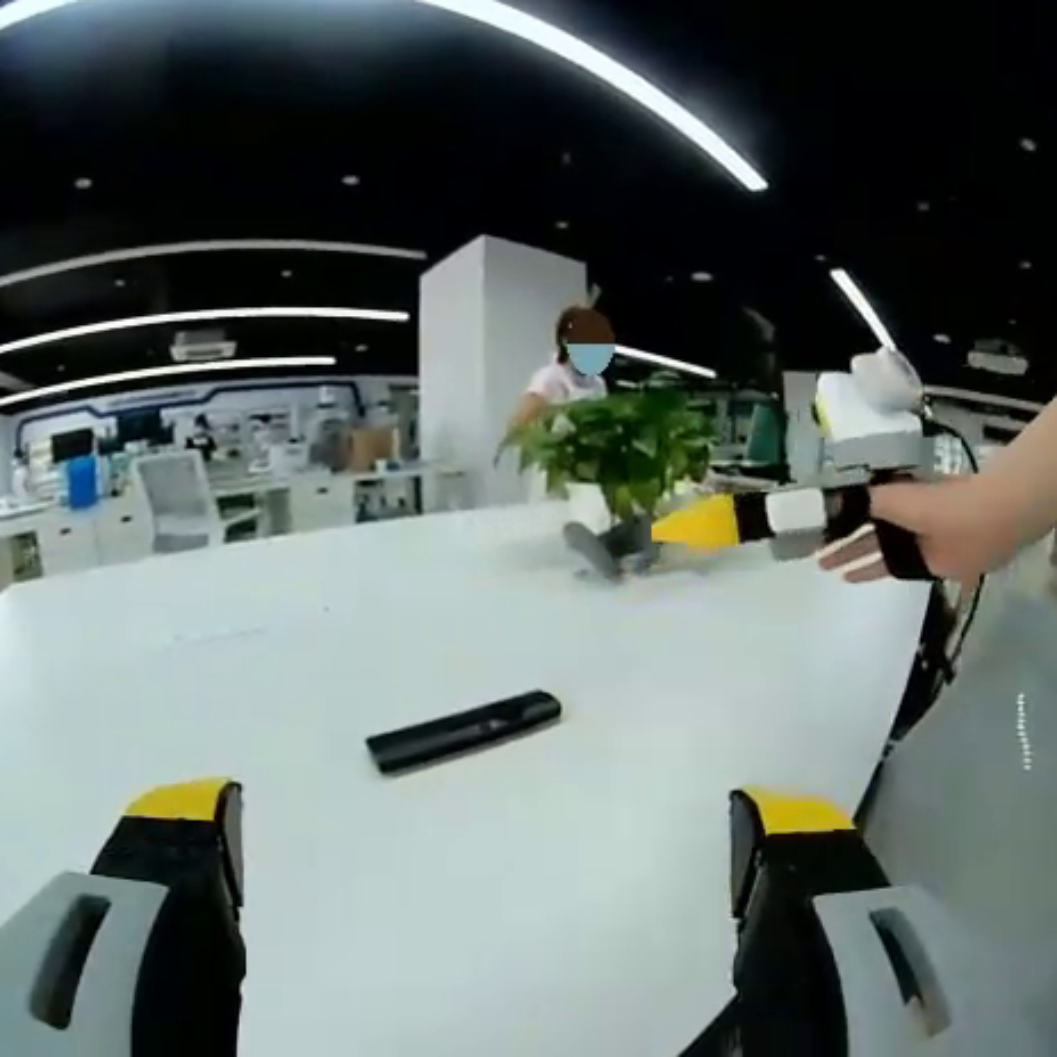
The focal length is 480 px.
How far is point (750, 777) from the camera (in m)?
0.268
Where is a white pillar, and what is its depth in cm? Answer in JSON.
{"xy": [493, 299], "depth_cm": 292.6}
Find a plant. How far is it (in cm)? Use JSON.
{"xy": [643, 440], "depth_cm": 71.6}
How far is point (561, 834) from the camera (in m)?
0.242
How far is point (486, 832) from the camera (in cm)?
24.7
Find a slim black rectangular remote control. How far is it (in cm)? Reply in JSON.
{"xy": [411, 748], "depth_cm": 31.1}
